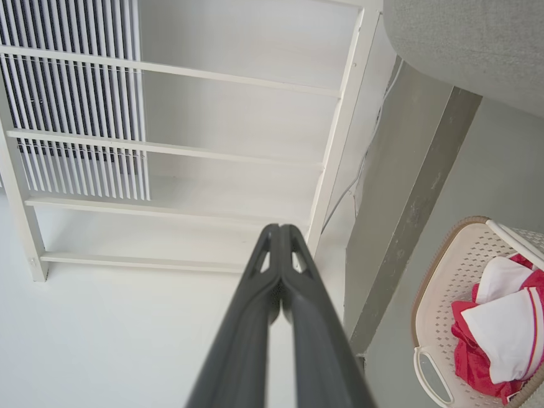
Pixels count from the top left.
The real-world distance between the surface at <447, 405> and the surface at <336, 232> is approximately 70.8 cm.
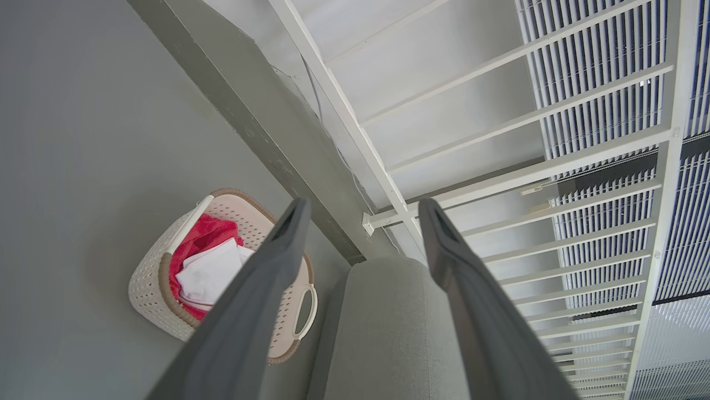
The real-world distance between the basket at <148, 288> and the surface at <630, 143> is approximately 119.2 cm.
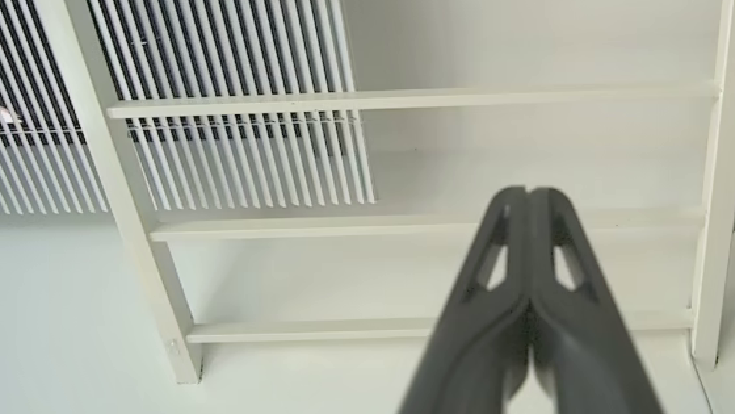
The real-world distance between the surface at <642, 192> and the surface at <349, 15> is approximately 57.9 cm.
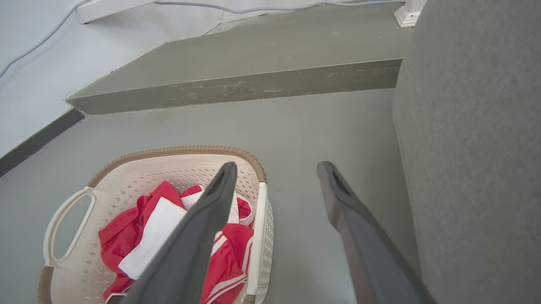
The real-world distance between the surface at <463, 67> and the grey upholstered seat at <473, 127> is approximately 4.8 cm.
